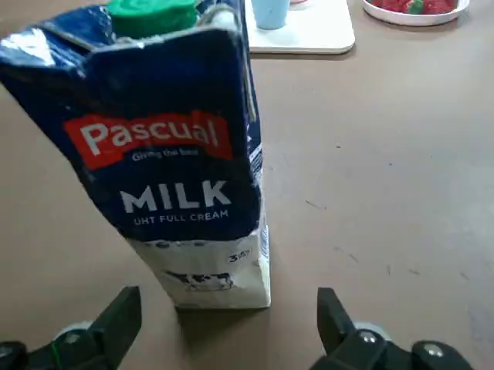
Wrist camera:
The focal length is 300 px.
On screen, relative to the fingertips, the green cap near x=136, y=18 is higher.
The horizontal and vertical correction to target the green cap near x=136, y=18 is 2.8 cm to the left and 11.6 cm up.
